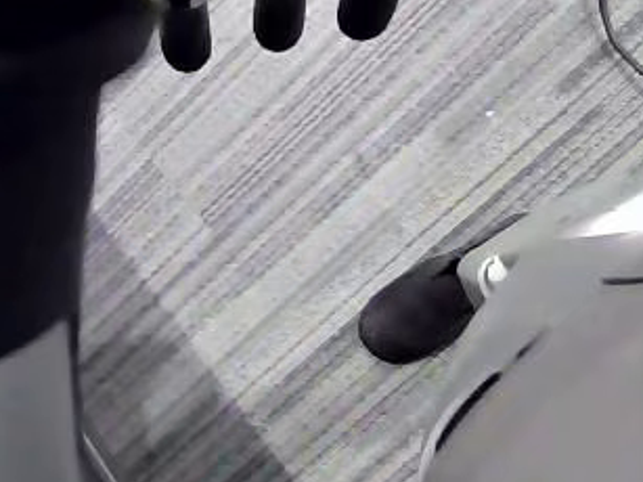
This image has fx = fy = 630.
* **more distant: the point at [38, 474] or the striped floor @ [551, 38]:** the striped floor @ [551, 38]
* **3D distance between the striped floor @ [551, 38] and the point at [38, 474]:** 689 millimetres
* **depth at the point at [352, 409]:** 664 millimetres
